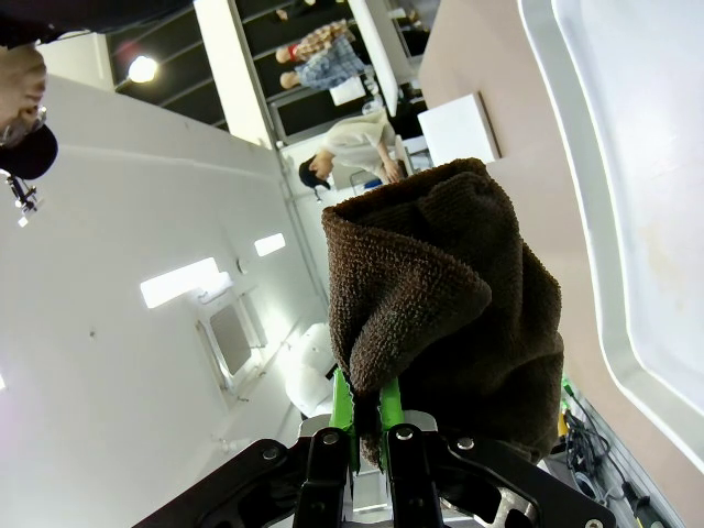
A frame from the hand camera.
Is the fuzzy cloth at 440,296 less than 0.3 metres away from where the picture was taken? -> Yes.
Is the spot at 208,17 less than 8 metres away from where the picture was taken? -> Yes.
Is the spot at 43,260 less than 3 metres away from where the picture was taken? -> Yes.
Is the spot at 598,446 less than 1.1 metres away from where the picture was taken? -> Yes.
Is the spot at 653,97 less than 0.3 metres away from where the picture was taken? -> Yes.
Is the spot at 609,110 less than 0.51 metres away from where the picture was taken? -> Yes.
